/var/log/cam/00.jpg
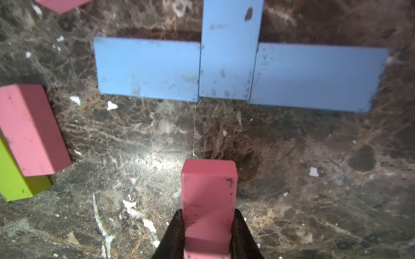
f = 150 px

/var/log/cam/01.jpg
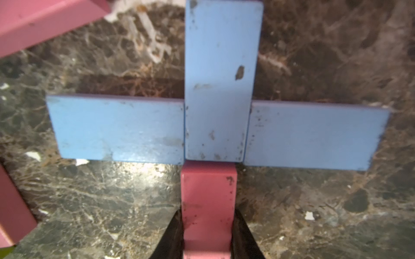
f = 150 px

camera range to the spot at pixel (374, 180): 88mm
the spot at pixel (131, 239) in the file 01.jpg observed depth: 104mm
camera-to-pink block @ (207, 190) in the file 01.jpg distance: 72mm
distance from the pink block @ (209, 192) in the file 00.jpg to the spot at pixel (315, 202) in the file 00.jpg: 87mm
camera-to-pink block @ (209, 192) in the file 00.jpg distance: 73mm
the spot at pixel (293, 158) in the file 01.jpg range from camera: 70mm
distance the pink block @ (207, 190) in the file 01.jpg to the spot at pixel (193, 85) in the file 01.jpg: 47mm
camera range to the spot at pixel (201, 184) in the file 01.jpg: 71mm
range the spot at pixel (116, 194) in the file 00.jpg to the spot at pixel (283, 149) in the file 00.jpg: 136mm
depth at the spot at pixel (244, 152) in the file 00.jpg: 102mm
